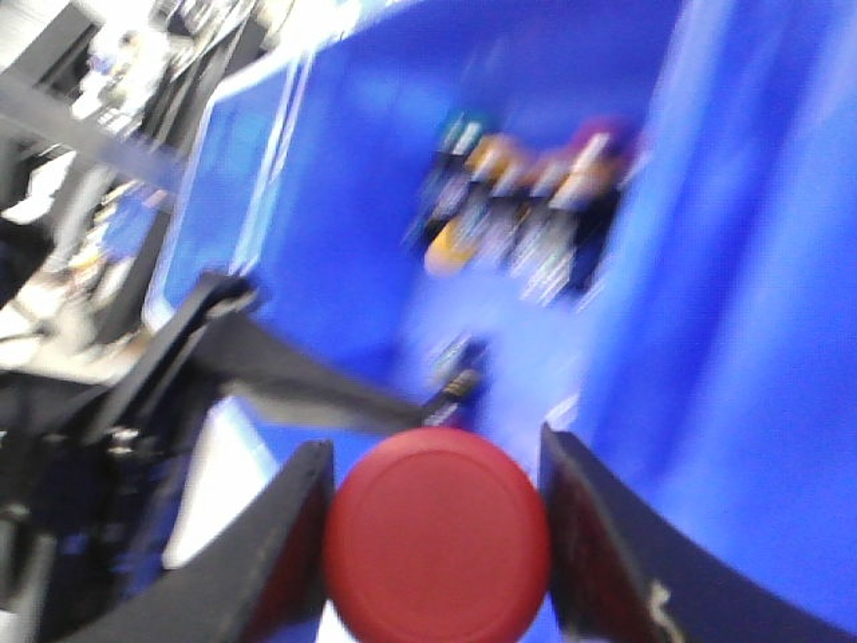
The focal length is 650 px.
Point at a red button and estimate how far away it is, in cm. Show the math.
Pixel: (438, 541)
Endpoints: (326, 535), (548, 535)
Apparent span = 548 − 326 = 222 px
Actual span ≈ 3.5 cm
Distance = focal length × actual span ÷ apparent span = 650 × 3.5 ÷ 222 = 10.2 cm
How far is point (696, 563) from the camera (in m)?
0.074
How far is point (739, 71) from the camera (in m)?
0.220
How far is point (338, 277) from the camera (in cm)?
59.6
